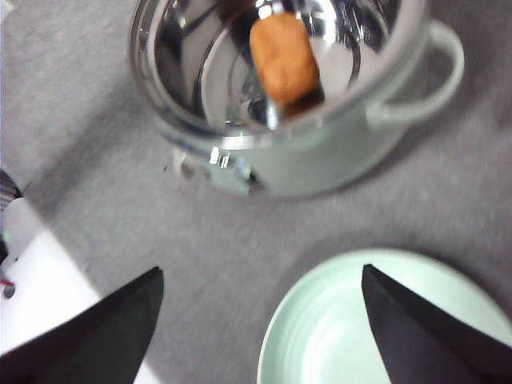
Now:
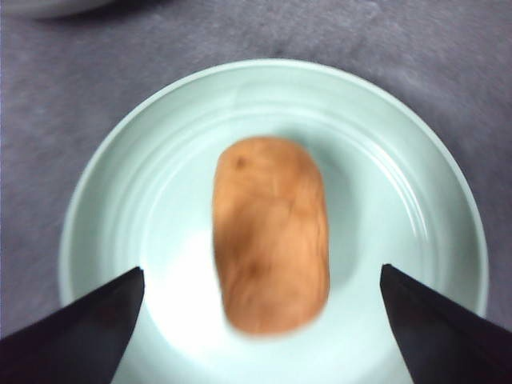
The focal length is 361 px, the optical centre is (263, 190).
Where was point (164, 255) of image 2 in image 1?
[321, 357]
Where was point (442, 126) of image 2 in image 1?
out of view
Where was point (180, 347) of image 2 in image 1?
out of view
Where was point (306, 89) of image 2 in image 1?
[431, 273]
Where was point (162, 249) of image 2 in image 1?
[321, 353]
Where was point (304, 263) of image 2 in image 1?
out of view
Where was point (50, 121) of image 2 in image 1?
[259, 251]
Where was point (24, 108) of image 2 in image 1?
[245, 240]
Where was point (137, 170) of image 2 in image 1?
[313, 299]
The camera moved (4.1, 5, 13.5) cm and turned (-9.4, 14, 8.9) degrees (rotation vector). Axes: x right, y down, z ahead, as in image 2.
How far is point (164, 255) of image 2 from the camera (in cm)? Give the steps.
Match in image 1: (321, 357)
Lens distortion: small
Without the rotation = (321, 357) rotated by (9.4, -14, -8.9) degrees = (251, 284)
Shift in x = 251 - 164 = 87 px
Pixels from centre = 251 - 263 = -12 px
Depth = (focal length × move right - pixels from centre × move ahead) / shift = (361 × 4.1 - (-12) × 13.5) / 87 = (1480.1 - (-162)) / 87 = 1642.1 / 87 = 18.9 cm
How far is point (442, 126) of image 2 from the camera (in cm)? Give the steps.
Match in image 1: out of view, so can't triangulate
Depth by eye ≈ 19.0 cm
